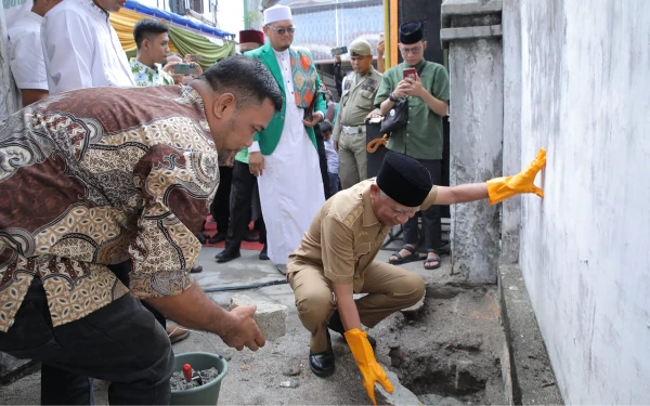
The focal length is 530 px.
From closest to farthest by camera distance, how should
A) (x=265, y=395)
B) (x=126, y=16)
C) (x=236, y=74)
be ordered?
(x=236, y=74) → (x=265, y=395) → (x=126, y=16)

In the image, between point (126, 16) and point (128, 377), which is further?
point (126, 16)

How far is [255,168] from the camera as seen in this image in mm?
4484

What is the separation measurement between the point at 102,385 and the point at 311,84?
2.90 meters

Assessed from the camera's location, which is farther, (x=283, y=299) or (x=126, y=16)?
(x=126, y=16)

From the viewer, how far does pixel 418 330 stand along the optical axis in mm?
3461

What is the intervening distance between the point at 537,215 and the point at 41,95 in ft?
8.86

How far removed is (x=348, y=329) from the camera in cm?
271

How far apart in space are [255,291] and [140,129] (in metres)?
2.85

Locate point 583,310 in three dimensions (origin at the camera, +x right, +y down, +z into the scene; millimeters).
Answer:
(823, 342, 1689)

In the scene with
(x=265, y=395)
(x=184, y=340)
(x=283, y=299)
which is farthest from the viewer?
(x=283, y=299)

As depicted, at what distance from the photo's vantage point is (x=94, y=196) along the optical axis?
5.01 feet

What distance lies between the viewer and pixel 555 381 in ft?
7.11

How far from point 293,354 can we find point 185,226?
75.1 inches

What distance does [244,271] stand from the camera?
4723mm

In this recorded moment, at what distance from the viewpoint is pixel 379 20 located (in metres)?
15.4

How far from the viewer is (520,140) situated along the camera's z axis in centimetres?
339

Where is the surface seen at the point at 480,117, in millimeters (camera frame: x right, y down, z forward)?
(1088, -599, 3709)

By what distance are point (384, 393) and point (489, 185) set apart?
1.25m

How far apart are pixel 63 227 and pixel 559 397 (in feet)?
6.17

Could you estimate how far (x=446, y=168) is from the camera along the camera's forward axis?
496 cm

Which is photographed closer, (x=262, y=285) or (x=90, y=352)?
(x=90, y=352)

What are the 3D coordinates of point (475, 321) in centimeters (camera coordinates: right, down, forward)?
(99, 78, 348)
